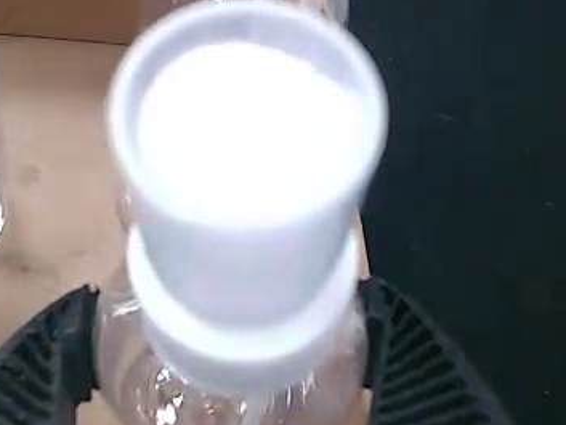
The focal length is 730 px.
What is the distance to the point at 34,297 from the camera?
7.51 inches

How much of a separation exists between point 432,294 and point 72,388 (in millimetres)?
136

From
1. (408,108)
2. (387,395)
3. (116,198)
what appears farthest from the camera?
(408,108)

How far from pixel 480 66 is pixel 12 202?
0.169 m

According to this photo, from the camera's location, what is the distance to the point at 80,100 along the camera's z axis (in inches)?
8.73

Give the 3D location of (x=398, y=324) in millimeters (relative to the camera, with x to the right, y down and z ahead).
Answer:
(18, 18, 119)

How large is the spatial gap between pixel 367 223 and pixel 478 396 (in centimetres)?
12.7

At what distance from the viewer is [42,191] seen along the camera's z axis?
0.205 meters

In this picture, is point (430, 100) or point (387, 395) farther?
point (430, 100)

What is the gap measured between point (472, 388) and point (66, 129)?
0.503 feet

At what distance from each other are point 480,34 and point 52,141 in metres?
0.161

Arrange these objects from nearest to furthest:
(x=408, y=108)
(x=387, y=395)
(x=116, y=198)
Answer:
(x=387, y=395), (x=116, y=198), (x=408, y=108)

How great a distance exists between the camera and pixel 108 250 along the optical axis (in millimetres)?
202

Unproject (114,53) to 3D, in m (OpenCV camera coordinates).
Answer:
(-0.054, -0.051, 0.232)

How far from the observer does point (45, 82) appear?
0.221 meters

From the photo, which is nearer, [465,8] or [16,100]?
[16,100]

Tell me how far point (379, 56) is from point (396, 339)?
164 mm

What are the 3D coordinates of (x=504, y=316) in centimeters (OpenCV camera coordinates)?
(6.6, 3.1, 22.4)

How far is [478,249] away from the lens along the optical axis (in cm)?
23.3

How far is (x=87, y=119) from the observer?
21.9 centimetres

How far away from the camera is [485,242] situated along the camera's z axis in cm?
23.4

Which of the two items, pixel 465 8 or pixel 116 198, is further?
pixel 465 8

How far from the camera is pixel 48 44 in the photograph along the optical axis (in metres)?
0.227
